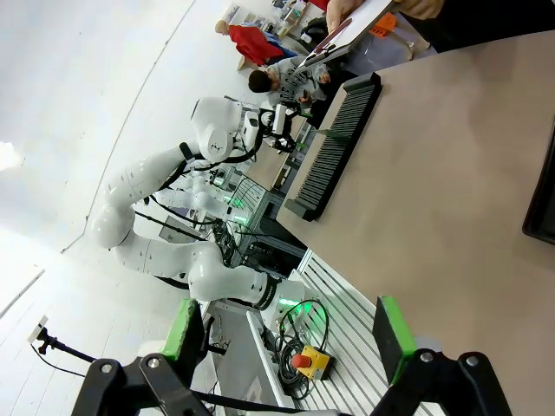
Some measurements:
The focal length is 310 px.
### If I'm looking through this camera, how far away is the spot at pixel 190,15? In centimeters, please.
about 451.9 centimeters

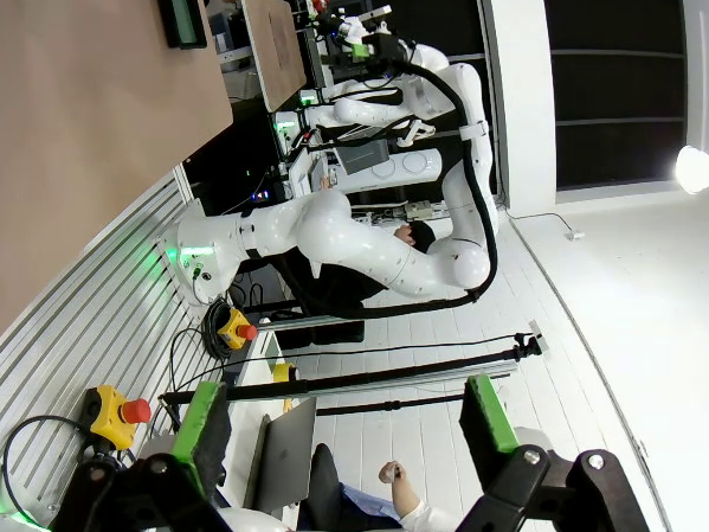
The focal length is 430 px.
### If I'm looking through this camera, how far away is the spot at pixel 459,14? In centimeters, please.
about 411.7 centimeters

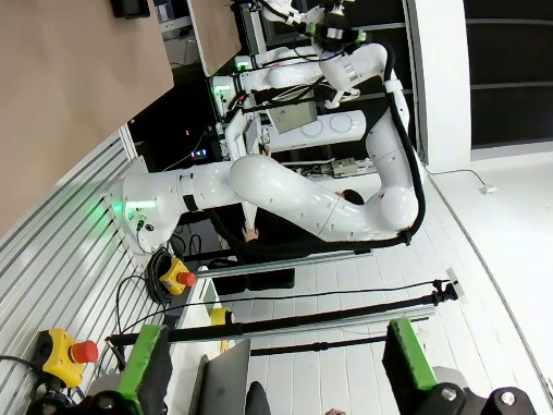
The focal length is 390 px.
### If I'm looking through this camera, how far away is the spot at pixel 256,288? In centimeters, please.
about 313.9 centimeters

